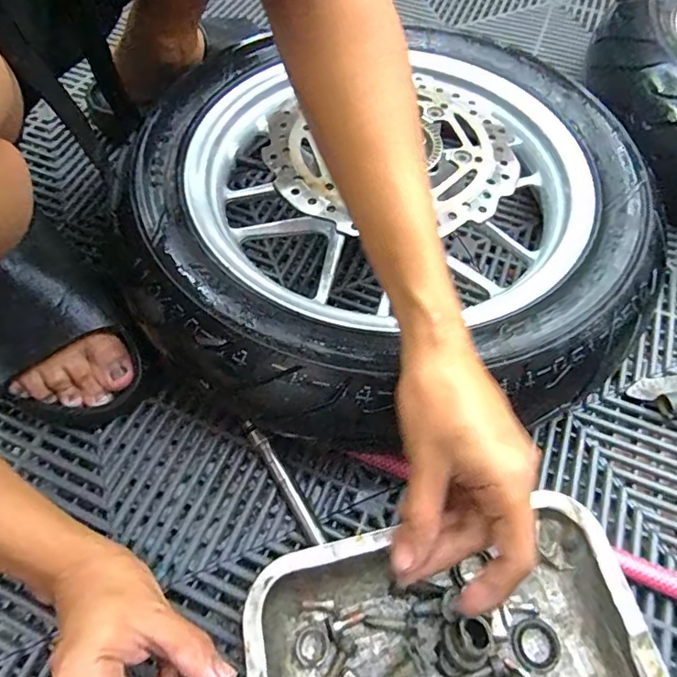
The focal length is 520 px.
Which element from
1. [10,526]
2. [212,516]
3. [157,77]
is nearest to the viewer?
[10,526]

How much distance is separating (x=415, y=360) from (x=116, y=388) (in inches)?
11.17

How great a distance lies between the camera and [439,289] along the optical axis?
290 millimetres

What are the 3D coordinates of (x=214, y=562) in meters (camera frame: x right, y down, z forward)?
(-0.095, 0.169, 0.418)

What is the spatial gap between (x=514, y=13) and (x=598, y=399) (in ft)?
2.19

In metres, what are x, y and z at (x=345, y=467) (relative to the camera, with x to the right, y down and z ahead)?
(0.007, 0.107, 0.449)

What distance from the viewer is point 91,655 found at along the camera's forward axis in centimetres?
30.0

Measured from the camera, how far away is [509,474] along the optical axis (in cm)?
26.8

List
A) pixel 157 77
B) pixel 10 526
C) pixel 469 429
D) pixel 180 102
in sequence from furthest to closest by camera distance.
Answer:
1. pixel 157 77
2. pixel 180 102
3. pixel 10 526
4. pixel 469 429

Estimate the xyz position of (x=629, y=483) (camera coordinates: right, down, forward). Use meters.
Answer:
(0.245, 0.119, 0.442)

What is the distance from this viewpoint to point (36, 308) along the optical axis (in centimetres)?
44.0

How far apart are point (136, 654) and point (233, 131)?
44.7 cm

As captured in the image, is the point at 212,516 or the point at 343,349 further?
the point at 212,516

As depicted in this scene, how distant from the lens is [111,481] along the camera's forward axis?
44.7 centimetres

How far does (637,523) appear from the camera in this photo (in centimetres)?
42.8

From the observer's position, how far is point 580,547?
387 mm

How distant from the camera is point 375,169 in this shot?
29.0 cm

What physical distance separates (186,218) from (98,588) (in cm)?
27.2

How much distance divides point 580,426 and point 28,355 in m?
0.48

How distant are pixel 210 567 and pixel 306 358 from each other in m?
0.19

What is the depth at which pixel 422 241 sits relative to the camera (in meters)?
0.29

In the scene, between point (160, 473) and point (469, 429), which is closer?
point (469, 429)

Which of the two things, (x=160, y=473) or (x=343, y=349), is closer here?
(x=343, y=349)
